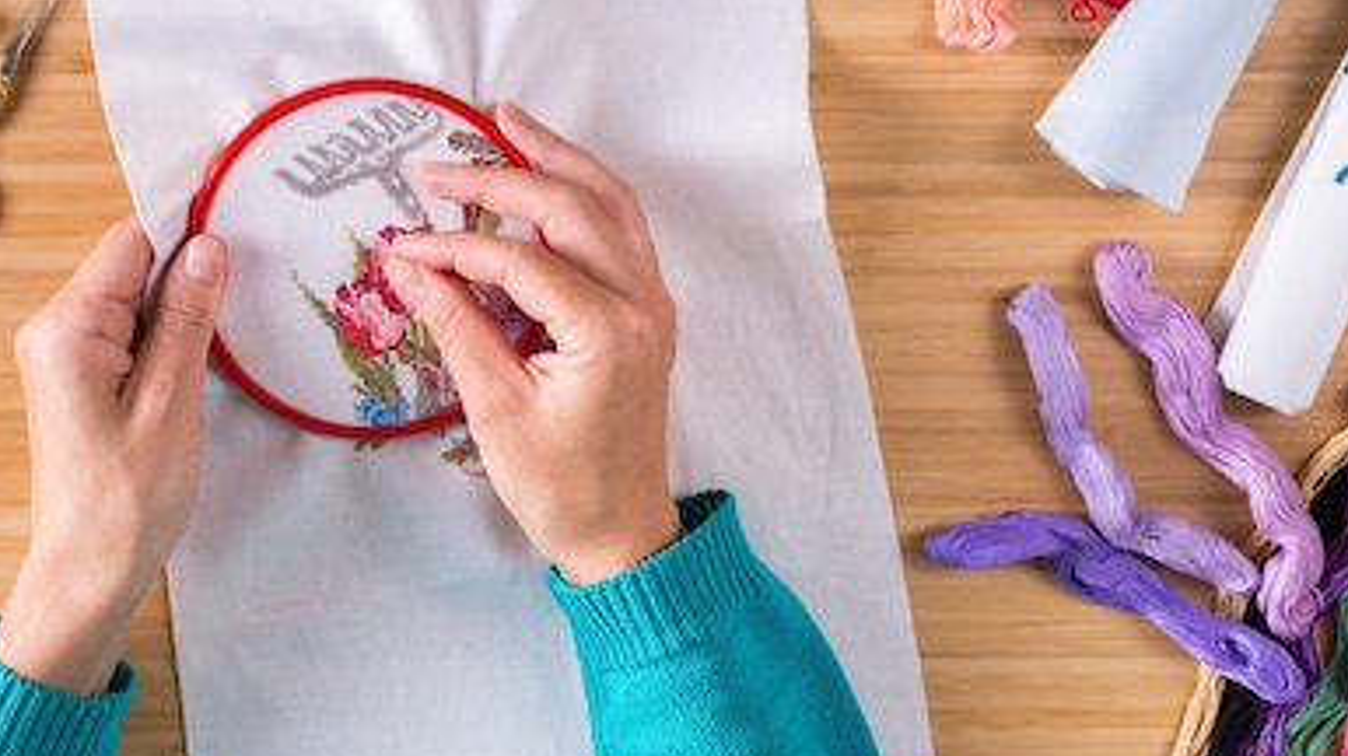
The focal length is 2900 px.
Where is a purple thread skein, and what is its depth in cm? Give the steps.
Pixel: (1216, 432)
Endpoints: (1108, 243), (1318, 617)
Size in pixels = sqrt((1318 - 1108)^2 + (617 - 243)^2) = 429 px
True size ≈ 14.7 cm
Depth = focal length * true size / size in pixels = 2900 * 14.7 / 429 = 99.4 cm
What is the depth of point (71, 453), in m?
0.92
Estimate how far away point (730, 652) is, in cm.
93.7
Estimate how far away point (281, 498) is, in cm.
96.6
